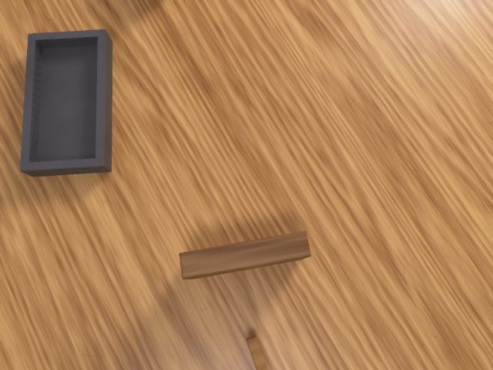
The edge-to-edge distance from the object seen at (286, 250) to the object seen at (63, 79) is 9 cm.
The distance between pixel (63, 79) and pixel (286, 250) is 21 cm.
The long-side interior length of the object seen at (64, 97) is 9 cm.
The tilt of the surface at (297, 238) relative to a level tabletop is 0 deg.
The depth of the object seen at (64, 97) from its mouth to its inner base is 1 cm.
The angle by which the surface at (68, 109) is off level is 0 deg.
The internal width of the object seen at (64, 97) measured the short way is 5 cm.
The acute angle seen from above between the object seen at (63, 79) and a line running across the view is 86 deg.
